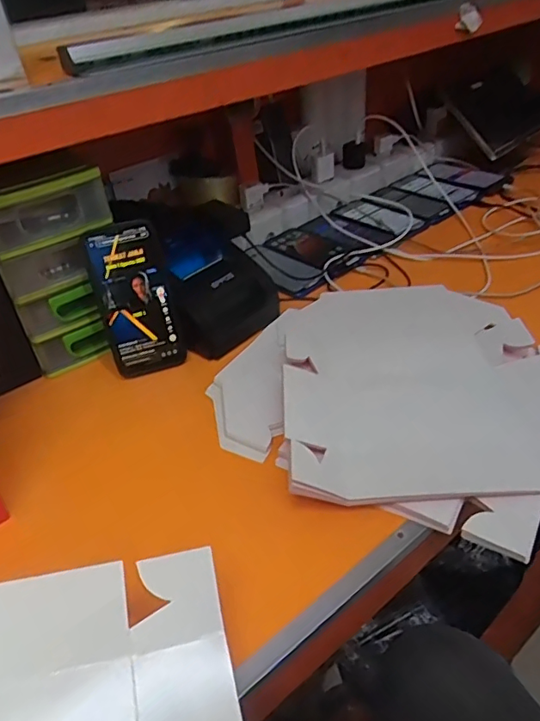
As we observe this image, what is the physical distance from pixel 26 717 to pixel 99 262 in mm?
425

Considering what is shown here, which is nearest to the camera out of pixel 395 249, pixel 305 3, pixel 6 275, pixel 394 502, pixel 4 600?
pixel 4 600

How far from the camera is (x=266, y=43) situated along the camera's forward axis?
60.1cm

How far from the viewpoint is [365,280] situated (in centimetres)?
78.5

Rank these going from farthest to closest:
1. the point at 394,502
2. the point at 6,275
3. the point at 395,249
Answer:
the point at 395,249
the point at 6,275
the point at 394,502

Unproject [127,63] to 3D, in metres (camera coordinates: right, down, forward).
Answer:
(-0.138, -0.289, 0.522)

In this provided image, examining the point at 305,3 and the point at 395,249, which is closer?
the point at 395,249

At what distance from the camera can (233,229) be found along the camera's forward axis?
0.78 m

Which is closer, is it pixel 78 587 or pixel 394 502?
pixel 78 587

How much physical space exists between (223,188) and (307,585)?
0.66 m

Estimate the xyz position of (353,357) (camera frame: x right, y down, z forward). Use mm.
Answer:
(110, -4, 704)

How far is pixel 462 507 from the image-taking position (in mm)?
455

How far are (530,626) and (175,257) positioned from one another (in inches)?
45.83

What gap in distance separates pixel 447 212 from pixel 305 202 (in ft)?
0.80

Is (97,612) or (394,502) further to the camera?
(394,502)

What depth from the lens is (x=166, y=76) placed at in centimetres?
54.4

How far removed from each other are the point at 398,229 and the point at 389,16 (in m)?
0.29

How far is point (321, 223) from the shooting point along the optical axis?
911mm

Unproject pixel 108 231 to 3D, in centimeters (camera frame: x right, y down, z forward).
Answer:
(-18.0, -14.4, 59.8)

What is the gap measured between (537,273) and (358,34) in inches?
16.52

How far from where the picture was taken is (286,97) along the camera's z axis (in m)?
0.92

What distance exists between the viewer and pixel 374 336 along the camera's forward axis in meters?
0.69

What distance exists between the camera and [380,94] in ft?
3.37
